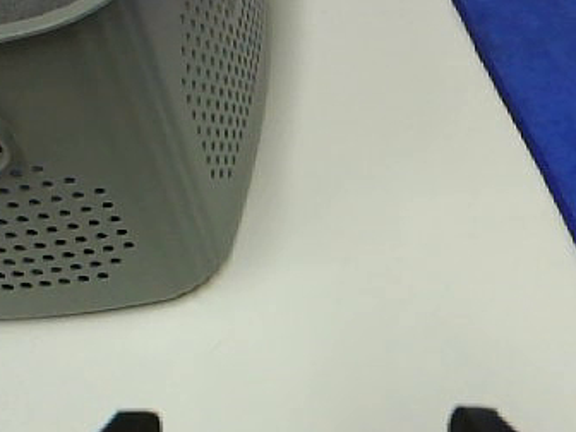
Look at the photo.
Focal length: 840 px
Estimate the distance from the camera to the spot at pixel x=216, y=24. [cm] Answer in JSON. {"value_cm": 45.7}
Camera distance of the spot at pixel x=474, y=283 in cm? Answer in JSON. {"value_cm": 44.5}
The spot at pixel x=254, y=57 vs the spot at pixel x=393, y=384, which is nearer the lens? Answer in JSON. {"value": "spot at pixel x=393, y=384"}
